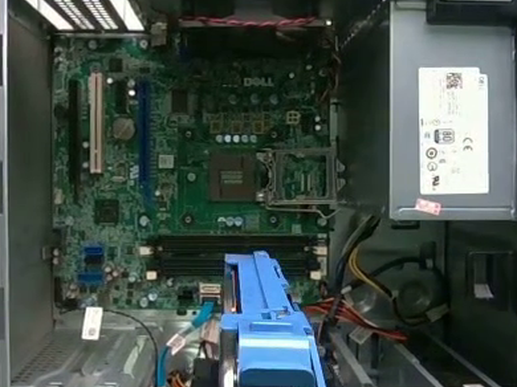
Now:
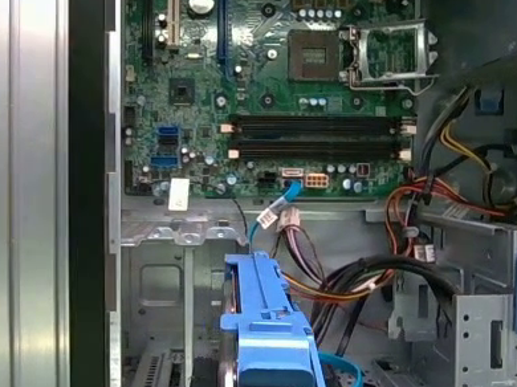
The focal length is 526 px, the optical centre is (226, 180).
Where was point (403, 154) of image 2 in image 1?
[313, 275]
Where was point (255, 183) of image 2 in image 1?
[176, 297]
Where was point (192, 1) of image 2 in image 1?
[115, 128]
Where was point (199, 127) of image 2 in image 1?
[123, 245]
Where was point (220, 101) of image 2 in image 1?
[143, 220]
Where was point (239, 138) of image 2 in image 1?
[160, 257]
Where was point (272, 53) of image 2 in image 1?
[191, 176]
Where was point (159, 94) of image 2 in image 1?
[86, 215]
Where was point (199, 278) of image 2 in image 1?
hidden
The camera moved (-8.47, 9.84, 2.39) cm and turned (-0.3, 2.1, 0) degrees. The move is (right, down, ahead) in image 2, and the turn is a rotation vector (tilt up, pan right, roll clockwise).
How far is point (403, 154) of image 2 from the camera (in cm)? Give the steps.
In image 1: (313, 275)
Lens distortion: small
Without the rotation = (313, 275) rotated by (0.3, -2.1, 0) degrees = (293, 272)
Disparity in y = 272 - 154 = 118 px
Pixels from centre = 272 - 180 = 92 px
Depth = (focal length * move down - pixels from centre * move ahead) / disparity = (526 * 9.84 - 92 * 2.39) / 118 = (5175.84 - 219.88) / 118 = 4955.96 / 118 = 42.0 cm
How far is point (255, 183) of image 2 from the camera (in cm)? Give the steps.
In image 1: (176, 297)
Lens distortion: small
Without the rotation = (176, 297) rotated by (0.3, -2.1, 0) degrees = (157, 295)
Disparity in y = 295 - 183 = 112 px
Pixels from centre = 295 - 180 = 115 px
Depth = (focal length * move down - pixels from centre * move ahead) / disparity = (526 * 9.84 - 115 * 2.39) / 112 = (5175.84 - 274.85) / 112 = 4900.99 / 112 = 43.8 cm
